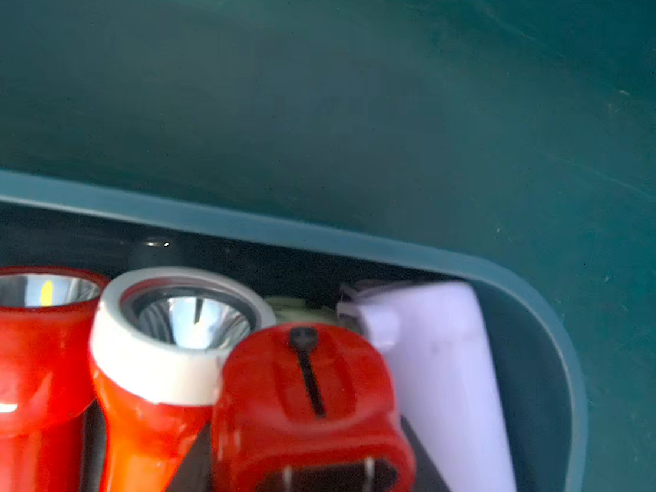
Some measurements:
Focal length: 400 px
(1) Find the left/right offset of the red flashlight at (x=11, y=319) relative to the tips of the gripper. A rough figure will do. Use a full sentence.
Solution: The lateral move that lines the hand up with the red flashlight at (x=11, y=319) is 7 centimetres to the left.
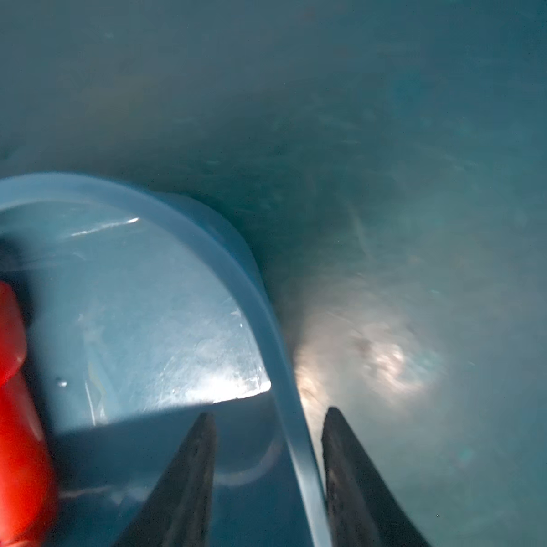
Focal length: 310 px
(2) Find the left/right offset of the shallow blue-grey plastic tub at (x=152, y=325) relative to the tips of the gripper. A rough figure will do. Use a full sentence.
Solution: The lateral move that lines the hand up with the shallow blue-grey plastic tub at (x=152, y=325) is 5 centimetres to the left.
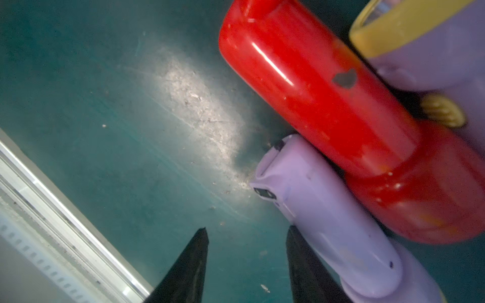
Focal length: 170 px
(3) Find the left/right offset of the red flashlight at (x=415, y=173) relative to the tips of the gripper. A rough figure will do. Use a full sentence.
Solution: The lateral move that lines the hand up with the red flashlight at (x=415, y=173) is 7 centimetres to the right.
